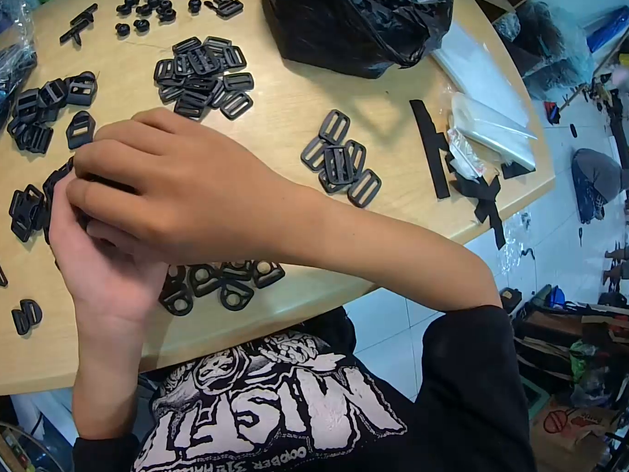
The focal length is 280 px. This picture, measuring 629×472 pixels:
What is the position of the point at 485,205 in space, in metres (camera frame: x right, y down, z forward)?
(0.265, -0.045, 0.376)

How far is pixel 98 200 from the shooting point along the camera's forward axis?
11.1 centimetres

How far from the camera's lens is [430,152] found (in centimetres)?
34.4

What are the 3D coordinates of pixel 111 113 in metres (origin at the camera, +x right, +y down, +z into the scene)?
(-0.215, -0.136, 0.227)

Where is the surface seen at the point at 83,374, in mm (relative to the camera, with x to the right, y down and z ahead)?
(-193, 122, 160)

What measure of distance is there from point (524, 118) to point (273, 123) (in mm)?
498

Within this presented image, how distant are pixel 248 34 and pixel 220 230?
0.28 m

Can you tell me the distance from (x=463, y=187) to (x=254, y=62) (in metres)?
0.32

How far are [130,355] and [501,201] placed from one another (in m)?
0.52

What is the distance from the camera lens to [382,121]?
1.056 feet

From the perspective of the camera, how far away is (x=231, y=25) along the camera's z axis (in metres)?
0.27

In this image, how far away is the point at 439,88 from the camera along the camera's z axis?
352mm

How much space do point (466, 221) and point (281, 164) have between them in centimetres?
26.7

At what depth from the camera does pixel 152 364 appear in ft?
0.81

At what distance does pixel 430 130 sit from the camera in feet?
1.12

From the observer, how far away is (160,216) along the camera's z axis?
0.12m

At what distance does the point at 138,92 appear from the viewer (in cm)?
23.6

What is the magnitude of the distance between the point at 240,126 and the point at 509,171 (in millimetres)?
434
